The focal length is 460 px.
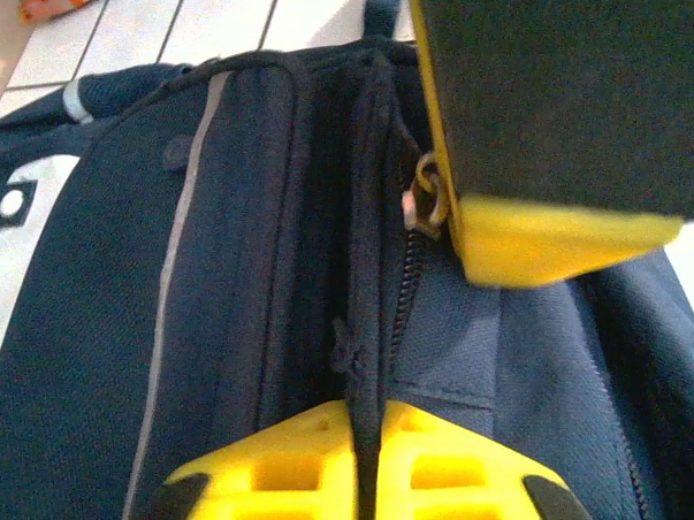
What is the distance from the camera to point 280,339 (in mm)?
112

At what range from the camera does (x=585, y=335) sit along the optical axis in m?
0.120

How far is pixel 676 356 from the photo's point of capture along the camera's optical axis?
111 millimetres

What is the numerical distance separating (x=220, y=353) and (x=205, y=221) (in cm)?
4.1

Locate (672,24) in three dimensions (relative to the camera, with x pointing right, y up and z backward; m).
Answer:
(0.034, 0.025, -0.047)

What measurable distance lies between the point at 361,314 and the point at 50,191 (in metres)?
0.201

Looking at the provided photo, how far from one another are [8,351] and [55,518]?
67mm

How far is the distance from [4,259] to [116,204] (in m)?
0.087

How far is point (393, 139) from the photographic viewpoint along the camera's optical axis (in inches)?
4.18

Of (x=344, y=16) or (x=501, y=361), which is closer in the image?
(x=501, y=361)

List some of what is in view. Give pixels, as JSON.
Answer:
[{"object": "dark cord", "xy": [357, 273]}]

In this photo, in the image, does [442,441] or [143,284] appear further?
[143,284]

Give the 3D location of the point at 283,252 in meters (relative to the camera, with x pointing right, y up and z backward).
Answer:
(-0.016, 0.002, -0.117)

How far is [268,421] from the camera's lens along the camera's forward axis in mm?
106

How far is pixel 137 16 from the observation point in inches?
15.80

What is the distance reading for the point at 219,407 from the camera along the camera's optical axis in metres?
0.115

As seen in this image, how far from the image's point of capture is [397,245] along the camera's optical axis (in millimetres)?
98

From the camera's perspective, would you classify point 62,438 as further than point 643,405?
Yes
